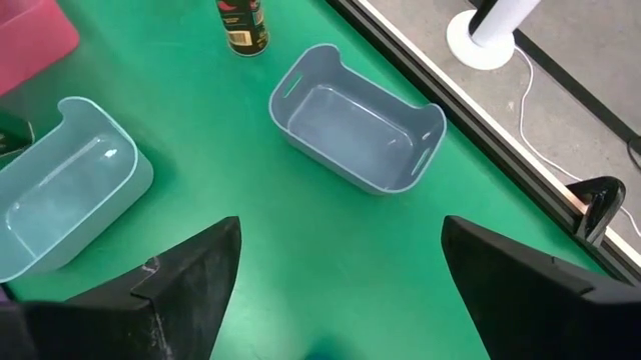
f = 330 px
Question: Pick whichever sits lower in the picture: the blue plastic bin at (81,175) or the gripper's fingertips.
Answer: The gripper's fingertips are lower in the picture.

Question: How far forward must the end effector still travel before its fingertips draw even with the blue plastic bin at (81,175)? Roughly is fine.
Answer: Around 0.21 meters to go.

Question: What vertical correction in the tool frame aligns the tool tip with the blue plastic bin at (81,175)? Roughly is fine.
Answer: It's 0.06 meters down.

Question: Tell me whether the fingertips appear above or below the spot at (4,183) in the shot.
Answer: The fingertips appear below the spot at (4,183) in the shot.

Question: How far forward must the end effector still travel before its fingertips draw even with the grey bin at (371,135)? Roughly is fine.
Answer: Around 0.26 meters to go.

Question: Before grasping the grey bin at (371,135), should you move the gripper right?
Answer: yes

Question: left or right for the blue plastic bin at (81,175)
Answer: Left, as far as I can tell.

